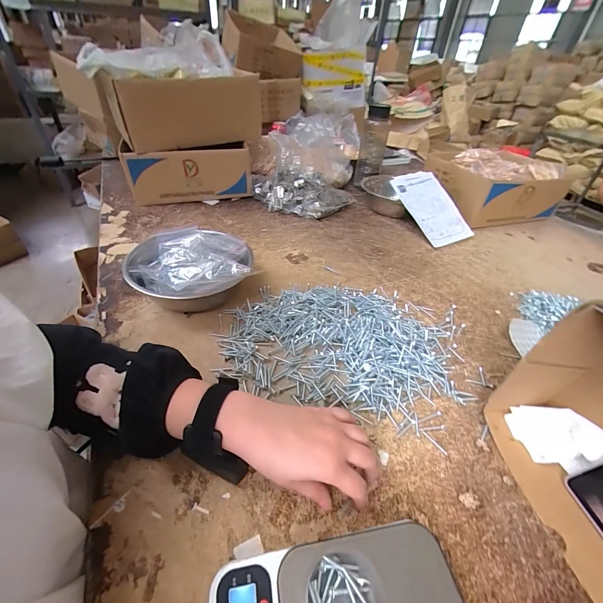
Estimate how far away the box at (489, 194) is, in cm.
88.3
